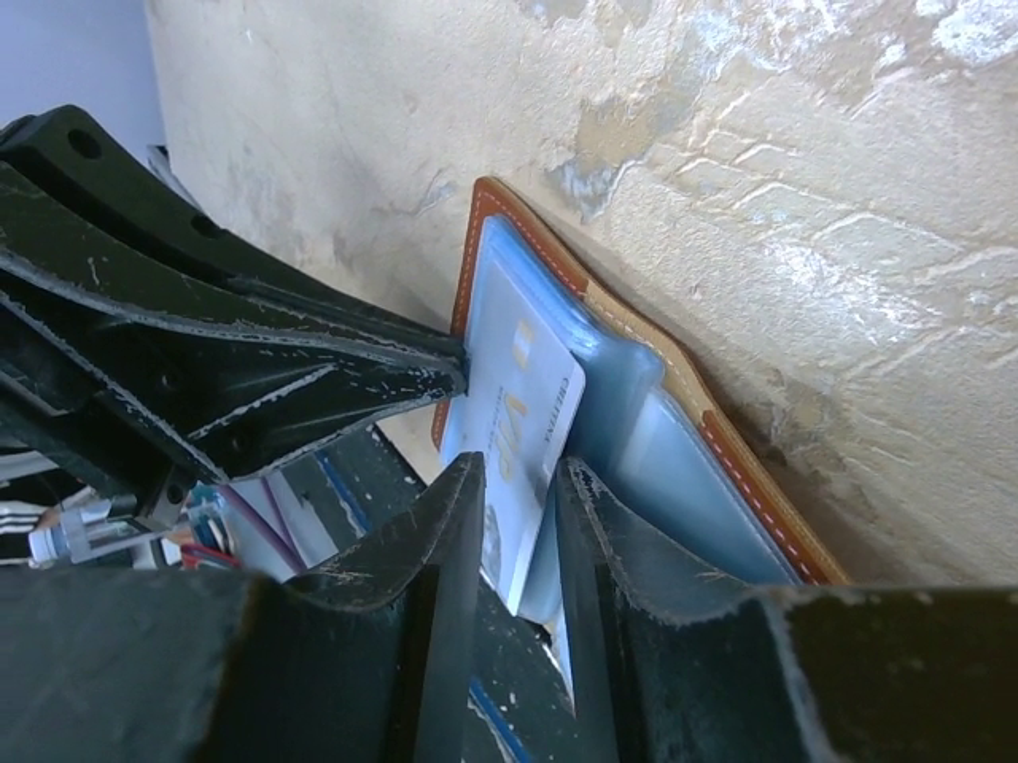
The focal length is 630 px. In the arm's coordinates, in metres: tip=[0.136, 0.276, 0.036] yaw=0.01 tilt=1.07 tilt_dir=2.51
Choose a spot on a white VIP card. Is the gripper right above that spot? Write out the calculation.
White VIP card: at (514, 414)
Spot straight below the gripper: (540, 459)
Error right in the image: about -0.014 m
Error up in the image: about 0.007 m
Image right, in the arm's axes = (cos(yaw), sin(yaw)) = (cos(0.01), sin(0.01)) = (1.000, 0.010)
Image up, in the arm's axes = (-sin(yaw), cos(yaw)) = (-0.010, 1.000)
Move = error right * image right + error up * image up = -0.014 * (1.000, 0.010) + 0.007 * (-0.010, 1.000) = (-0.014, 0.007) m
New position = tip + move = (0.136, 0.276) + (-0.014, 0.007) = (0.122, 0.283) m
Distance to move = sqrt((-0.014)^2 + 0.007^2) = 0.016 m
Lined up (within 0.02 m)? 0.016 < 0.02, so yes
